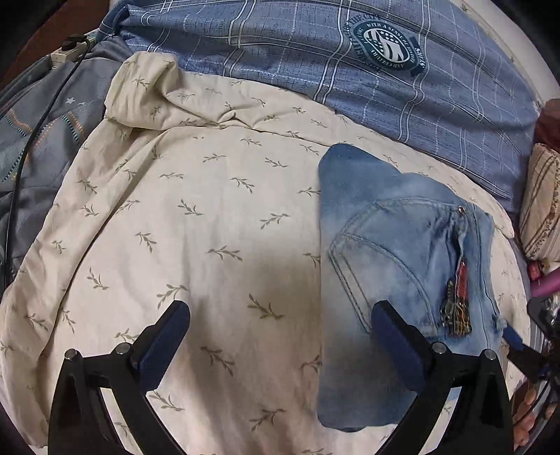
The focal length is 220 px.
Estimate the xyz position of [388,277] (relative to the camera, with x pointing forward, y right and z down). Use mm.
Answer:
(103, 58, 20)

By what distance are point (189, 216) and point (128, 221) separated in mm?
58

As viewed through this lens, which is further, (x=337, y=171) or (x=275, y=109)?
(x=275, y=109)

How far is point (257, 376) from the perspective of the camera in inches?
4.58

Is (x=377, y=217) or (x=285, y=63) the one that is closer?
(x=377, y=217)

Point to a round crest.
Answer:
(385, 38)

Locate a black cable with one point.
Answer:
[43,118]

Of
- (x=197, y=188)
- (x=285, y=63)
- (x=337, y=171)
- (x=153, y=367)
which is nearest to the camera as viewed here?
(x=153, y=367)

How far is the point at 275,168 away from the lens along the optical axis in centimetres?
21.5

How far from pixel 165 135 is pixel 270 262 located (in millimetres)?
191

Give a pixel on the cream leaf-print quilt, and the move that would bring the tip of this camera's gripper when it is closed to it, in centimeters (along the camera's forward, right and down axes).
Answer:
[209,209], offset (4.2, -5.8, -6.1)

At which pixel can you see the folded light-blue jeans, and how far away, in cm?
[402, 245], 10.7 cm

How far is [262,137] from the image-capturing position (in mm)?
242

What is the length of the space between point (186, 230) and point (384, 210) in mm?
144

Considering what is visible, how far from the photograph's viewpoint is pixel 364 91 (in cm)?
25.6

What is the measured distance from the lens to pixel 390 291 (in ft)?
0.328

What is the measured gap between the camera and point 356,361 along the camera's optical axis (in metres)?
0.094

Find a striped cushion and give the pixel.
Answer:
(539,203)

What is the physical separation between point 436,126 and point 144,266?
482 millimetres

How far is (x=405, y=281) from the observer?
0.100 m

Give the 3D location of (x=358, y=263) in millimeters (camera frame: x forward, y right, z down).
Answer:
(111, 43, 13)

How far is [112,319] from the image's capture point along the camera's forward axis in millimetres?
111
